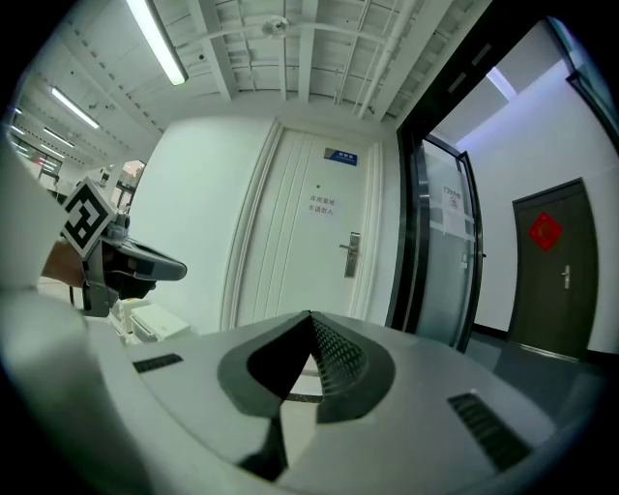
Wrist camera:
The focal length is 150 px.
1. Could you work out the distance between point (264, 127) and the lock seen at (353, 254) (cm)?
141.9 cm
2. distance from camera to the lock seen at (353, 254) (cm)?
106.4 cm
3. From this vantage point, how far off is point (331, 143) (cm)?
118.0 cm
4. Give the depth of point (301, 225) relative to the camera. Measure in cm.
107.8 cm
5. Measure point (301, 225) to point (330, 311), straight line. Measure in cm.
67.4 cm
